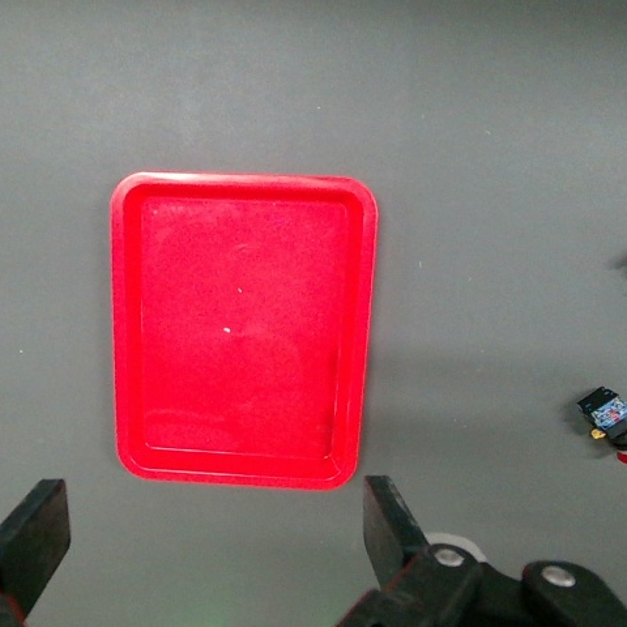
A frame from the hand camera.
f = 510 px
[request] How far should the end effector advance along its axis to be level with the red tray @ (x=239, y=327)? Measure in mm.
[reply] 389 mm.
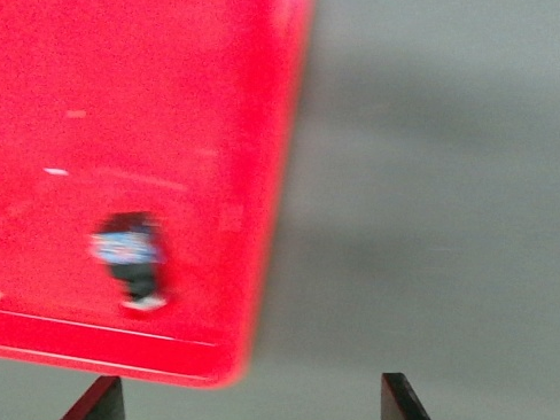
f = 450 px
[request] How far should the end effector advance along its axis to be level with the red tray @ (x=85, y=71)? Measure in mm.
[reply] 115 mm.
